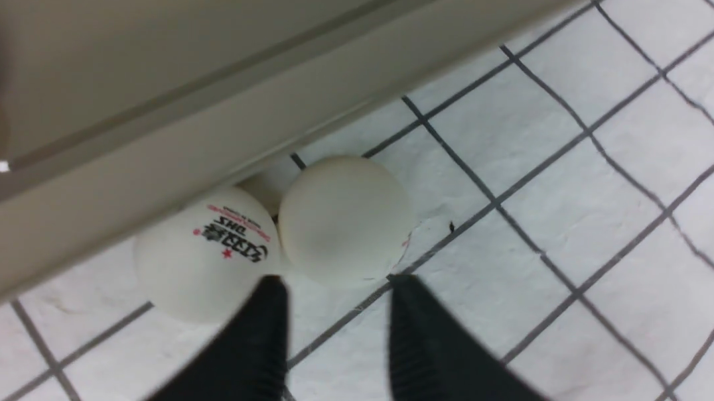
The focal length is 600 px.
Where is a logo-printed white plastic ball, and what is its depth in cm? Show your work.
Position in the image: (207, 254)
Edge pixels: (147, 295), (275, 226)
Apparent size = √((275 − 147)² + (295 − 226)²) = 145 px
Actual size ≈ 3.7 cm
Depth = focal length × actual size / apparent size = 600 × 3.7 / 145 = 15.3 cm
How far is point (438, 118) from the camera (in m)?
0.221
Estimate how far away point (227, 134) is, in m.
0.107
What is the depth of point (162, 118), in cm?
20.3
